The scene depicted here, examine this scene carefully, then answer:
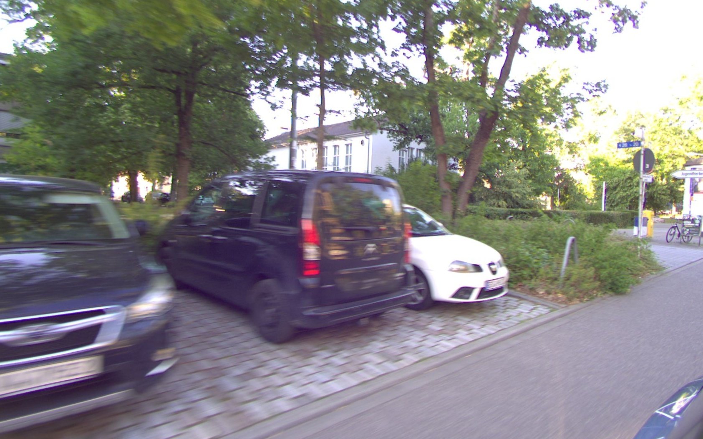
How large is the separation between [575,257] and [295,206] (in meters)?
6.61

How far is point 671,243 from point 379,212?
17.7 metres

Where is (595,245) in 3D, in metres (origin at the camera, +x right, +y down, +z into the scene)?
(5.41, 0.55, 9.47)

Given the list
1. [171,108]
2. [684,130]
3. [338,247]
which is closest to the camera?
[338,247]

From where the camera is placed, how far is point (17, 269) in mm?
2436

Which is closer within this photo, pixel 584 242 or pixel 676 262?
pixel 584 242

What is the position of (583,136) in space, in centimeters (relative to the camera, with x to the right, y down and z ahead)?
(3754, -1300, 6845)

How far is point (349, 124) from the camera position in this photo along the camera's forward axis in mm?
10970

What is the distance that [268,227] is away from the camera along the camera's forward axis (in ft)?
14.0

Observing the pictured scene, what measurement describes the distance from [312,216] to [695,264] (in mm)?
12621

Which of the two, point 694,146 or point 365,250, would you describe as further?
point 694,146

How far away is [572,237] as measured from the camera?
8.80 m

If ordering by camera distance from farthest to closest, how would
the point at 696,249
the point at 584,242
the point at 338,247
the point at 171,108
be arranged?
the point at 696,249
the point at 171,108
the point at 584,242
the point at 338,247

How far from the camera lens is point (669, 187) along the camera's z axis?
152ft

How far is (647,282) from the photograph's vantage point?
877 centimetres

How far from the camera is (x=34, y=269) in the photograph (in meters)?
2.55

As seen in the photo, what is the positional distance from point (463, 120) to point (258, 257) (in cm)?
2359

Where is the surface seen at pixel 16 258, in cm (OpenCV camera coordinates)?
(-216, 24, 260)

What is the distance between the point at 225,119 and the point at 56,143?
554 cm

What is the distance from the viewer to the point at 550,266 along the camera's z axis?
7468 millimetres

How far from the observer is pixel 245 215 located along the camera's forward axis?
181 inches

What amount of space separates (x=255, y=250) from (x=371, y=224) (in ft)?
4.15

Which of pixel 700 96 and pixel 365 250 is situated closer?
pixel 365 250
